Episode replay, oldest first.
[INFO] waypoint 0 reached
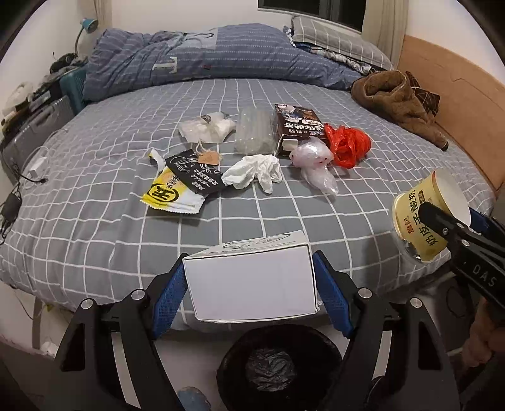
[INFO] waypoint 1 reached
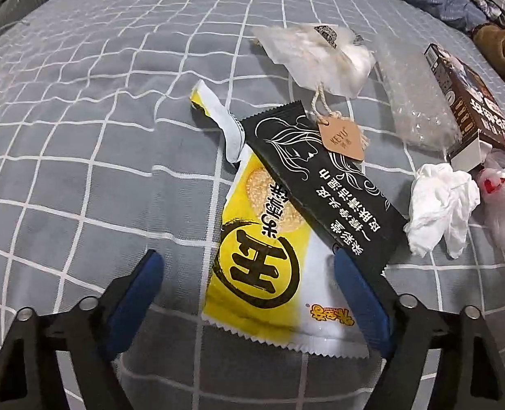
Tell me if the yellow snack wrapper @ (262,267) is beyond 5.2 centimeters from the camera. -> Yes.
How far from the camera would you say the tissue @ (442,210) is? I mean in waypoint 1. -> ~12 centimeters.
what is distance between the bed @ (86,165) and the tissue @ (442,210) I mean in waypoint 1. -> ~22 centimeters.
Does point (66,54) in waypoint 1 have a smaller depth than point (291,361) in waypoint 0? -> Yes.
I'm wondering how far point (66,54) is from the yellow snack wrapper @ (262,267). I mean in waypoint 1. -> ~32 centimeters.
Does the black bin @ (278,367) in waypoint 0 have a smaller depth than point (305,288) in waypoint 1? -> No.
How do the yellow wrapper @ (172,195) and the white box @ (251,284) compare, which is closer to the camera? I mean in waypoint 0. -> The white box.
